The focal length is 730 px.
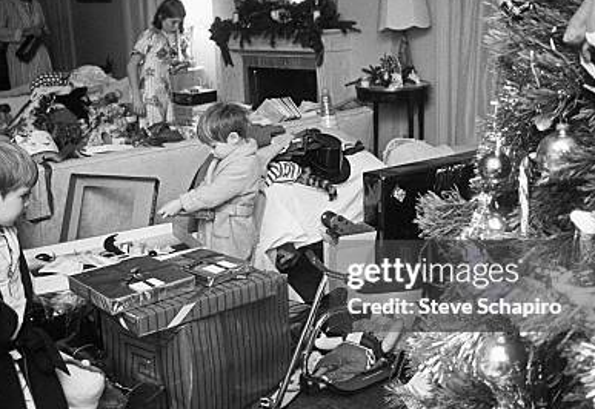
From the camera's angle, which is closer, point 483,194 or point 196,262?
point 483,194

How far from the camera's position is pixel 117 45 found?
8.11m

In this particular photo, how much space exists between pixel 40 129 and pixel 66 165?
1.61ft

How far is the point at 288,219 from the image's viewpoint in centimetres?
327

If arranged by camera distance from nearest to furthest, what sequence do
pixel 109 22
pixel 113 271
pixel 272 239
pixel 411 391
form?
pixel 411 391 < pixel 113 271 < pixel 272 239 < pixel 109 22

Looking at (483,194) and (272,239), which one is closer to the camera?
(483,194)

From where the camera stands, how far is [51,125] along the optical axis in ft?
12.1

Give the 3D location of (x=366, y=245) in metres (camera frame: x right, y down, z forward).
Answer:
(0.27, 0.16, 2.85)

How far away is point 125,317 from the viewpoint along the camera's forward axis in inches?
77.3

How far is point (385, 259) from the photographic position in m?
2.36

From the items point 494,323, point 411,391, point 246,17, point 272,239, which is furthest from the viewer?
point 246,17

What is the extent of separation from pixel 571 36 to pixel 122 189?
2.52 meters

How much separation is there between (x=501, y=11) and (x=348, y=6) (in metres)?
4.42

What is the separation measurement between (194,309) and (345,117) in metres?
2.86

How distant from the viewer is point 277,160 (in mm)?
3495

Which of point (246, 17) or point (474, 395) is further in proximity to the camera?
point (246, 17)

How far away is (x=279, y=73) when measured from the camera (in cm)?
601

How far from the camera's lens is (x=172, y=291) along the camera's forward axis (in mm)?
2064

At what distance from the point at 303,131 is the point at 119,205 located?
1089mm

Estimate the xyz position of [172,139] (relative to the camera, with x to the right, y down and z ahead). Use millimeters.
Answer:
(-660, -346, 3799)

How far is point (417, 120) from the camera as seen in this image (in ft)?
17.4

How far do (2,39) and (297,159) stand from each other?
5330mm

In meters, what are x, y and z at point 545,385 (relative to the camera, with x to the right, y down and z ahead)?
(0.37, 0.27, 1.14)
